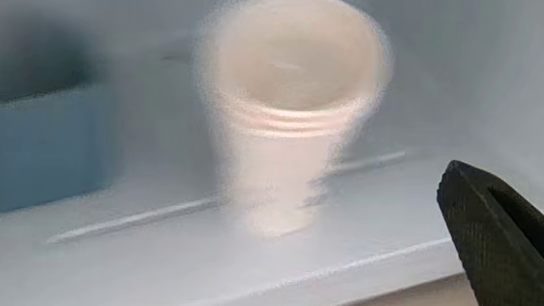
What's the camera depth reading for the spot at pixel (166, 16) in inches? Round it. Answer in a sentence. In camera coordinates, the spot at pixel (166, 16) has a depth of 18 inches.
Tell me how far it is between the spot at pixel (365, 141) and the spot at pixel (178, 246). Answer in inches. Round it. Answer in a sentence. A straight line from the spot at pixel (365, 141) to the spot at pixel (178, 246) would be 5 inches long.
Need depth of the spot at pixel (209, 136) from the camera. Answer in inches. Round it. Answer in a sentence. Measured from the camera, the spot at pixel (209, 136) is 16 inches away.
